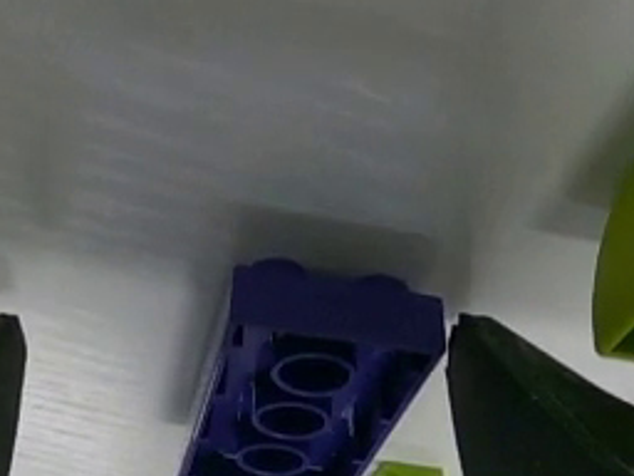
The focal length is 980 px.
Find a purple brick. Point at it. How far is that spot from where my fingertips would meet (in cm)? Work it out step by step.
Where the fingertips would meet: pixel (233, 328), depth: about 14.9 cm
Purple brick: pixel (323, 358), depth: about 14.5 cm
Ahead = object depth - fingertip depth = 14.5 - 14.9 = -0.4 cm
Right of the fingertips: about 1.3 cm
Down from the fingertips: about 0.4 cm
Total distance = sqrt(ahead^2 + right^2 + down^2) = sqrt((-0.4)^2 + 1.3^2 + 0.4^2) = 1.4 cm
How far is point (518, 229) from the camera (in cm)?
13.6
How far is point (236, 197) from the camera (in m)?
0.14
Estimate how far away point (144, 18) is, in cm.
11.1
